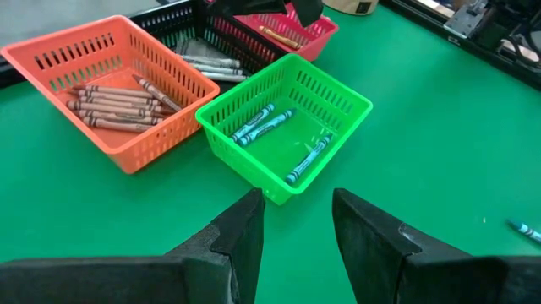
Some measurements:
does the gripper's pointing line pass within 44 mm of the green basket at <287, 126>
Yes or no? Yes
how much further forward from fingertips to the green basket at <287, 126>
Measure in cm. 21.8
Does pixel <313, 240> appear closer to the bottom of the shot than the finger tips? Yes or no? Yes
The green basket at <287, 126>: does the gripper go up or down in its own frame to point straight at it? down
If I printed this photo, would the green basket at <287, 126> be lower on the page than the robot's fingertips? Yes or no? No
